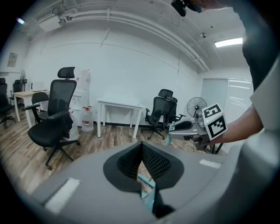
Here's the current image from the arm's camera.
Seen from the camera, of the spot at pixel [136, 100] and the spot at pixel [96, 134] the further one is the spot at pixel [136, 100].
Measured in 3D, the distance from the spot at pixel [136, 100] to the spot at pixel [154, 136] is 3.3 ft.
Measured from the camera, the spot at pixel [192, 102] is 6.7 ft away.
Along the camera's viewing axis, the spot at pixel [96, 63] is 3.7 ft out.
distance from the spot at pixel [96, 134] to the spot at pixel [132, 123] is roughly 3.1 ft
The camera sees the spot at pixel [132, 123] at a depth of 5.9 ft.
